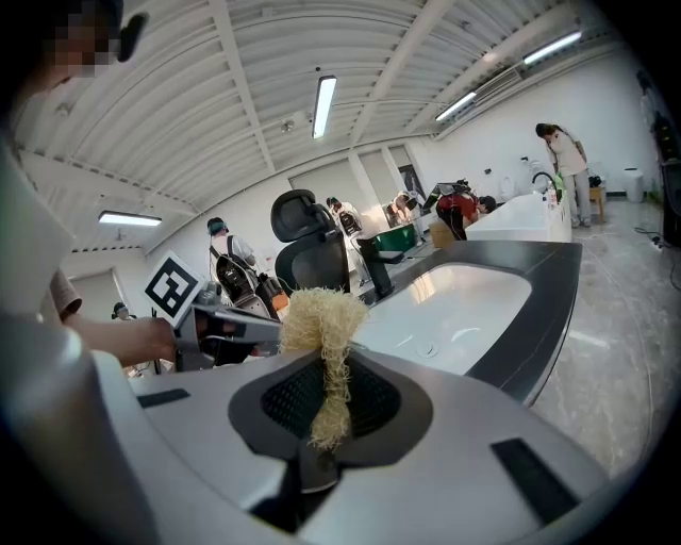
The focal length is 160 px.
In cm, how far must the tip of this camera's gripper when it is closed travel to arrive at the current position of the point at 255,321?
12.2

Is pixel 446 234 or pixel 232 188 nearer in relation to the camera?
pixel 446 234

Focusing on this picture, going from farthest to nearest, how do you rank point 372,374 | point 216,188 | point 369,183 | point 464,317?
point 369,183
point 216,188
point 464,317
point 372,374

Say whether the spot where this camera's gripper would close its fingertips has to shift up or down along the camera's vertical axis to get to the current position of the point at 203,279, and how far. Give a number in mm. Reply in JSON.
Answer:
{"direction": "up", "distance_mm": 39}

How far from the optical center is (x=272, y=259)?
322.2cm

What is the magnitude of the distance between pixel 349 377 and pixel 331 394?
2.0 centimetres

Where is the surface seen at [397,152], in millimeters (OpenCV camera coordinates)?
(1528, -3073, 3636)

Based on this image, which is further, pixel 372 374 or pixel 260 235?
pixel 260 235

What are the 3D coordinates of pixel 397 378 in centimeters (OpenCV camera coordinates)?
(2.6, 5.0, 6.2)

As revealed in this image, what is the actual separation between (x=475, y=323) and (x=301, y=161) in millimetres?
3809

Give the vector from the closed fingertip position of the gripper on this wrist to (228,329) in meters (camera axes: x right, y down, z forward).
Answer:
(-0.124, 0.019, 0.052)

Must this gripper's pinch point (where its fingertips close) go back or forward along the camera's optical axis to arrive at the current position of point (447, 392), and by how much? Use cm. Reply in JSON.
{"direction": "back", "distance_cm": 5.9}

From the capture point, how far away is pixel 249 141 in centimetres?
189.1

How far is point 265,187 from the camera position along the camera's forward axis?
3.039 m

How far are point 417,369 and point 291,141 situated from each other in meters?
3.426

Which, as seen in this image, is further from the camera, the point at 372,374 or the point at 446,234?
the point at 446,234

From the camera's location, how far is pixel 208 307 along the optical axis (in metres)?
0.157

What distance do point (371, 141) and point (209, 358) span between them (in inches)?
175.66

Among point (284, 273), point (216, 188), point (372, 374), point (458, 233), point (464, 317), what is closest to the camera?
point (372, 374)

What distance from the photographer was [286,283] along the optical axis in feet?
1.474

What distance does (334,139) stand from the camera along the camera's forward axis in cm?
296.5

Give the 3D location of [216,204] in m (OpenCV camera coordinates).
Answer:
(-2.674, -1.355, 2.843)

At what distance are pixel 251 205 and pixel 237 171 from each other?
748 millimetres

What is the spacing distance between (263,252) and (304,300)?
346.2 cm

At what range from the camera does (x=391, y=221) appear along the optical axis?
3620 millimetres

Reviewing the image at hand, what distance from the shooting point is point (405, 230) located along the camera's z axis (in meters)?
3.108

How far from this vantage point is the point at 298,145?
2635 mm
